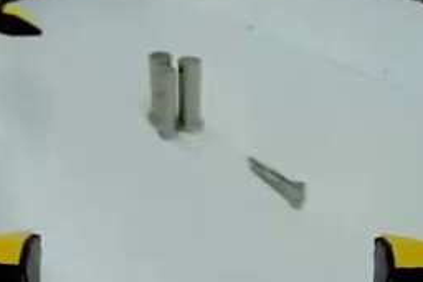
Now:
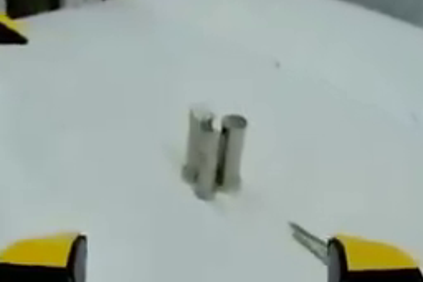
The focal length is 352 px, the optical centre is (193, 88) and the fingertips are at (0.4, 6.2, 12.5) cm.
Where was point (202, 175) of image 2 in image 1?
[165, 116]
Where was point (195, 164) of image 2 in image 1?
[159, 106]
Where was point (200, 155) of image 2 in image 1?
[162, 96]
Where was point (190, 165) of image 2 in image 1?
[155, 109]
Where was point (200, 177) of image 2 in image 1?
[163, 118]
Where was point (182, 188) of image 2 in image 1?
[150, 133]
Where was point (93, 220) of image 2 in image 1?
[69, 182]
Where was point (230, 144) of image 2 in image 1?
[187, 82]
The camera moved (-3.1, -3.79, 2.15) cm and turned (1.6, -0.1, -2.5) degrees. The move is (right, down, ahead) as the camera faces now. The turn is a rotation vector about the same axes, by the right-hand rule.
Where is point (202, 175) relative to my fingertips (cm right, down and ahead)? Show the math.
Match in image 1: (165, 116)
Lens distortion: small
Corrected for the turn = (165, 116) rotated by (-1.6, 0.1, 2.5) degrees = (164, 125)
Parallax in y = 125 - 175 = -50 px
Pixels from centre = 125 - 88 = 37 px
Depth = (focal length * move down - pixels from centre * move ahead) / parallax = (352 * (-3.79) - 37 * 2.15) / (-50) = (-1334.08 - 79.55) / (-50) = -1413.63 / (-50) = 28.3 cm
Right of the camera: about 0.7 cm
Down from the camera: about 7.2 cm
From the fingertips = (right, down, depth) - fingertips = (0.7, 7.2, 28.3) - (0.4, 6.2, 12.5) = (0.3, 1.0, 15.8) cm
Between the fingers? no
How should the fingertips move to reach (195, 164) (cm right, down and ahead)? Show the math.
Match in image 1: (159, 106)
Lens distortion: small
Corrected for the turn = (159, 106) rotated by (-1.6, 0.1, 2.5) degrees = (159, 114)
Parallax in y = 114 - 164 = -50 px
Pixels from centre = 114 - 88 = 26 px
Depth = (focal length * move down - pixels from centre * move ahead) / parallax = (352 * (-3.79) - 26 * 2.15) / (-50) = (-1334.08 - 55.9) / (-50) = -1389.98 / (-50) = 27.8 cm
Right of the camera = (x - centre x) * depth / focal length = (195 - 193) * 27.8 / 352 = 0.2 cm
Down from the camera = (y - centre y) * depth / focal length = (164 - 88) * 27.8 / 352 = 6.0 cm
From the fingertips = (right, down, depth) - fingertips = (0.2, 6.0, 27.8) - (0.4, 6.2, 12.5) = (-0.2, -0.2, 15.3) cm
Between the fingers? no
